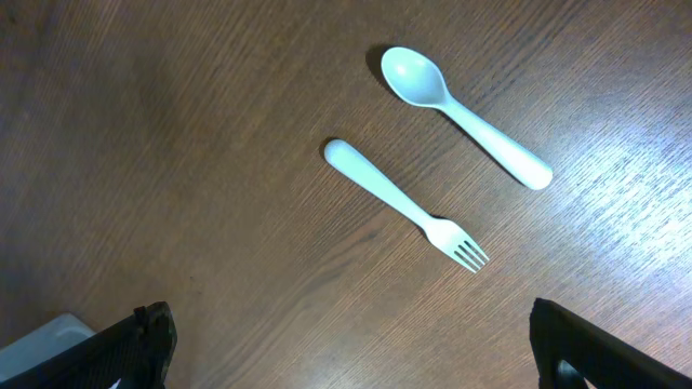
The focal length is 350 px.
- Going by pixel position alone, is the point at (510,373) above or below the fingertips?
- Below
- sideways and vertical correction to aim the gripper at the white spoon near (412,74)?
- Right: 5.0 cm, then up: 4.4 cm
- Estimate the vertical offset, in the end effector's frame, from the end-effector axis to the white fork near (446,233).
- Down: 8.1 cm
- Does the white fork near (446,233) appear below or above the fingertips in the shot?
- Above
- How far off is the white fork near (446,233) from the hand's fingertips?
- 21.5 cm
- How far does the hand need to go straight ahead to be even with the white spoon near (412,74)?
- 19.9 cm
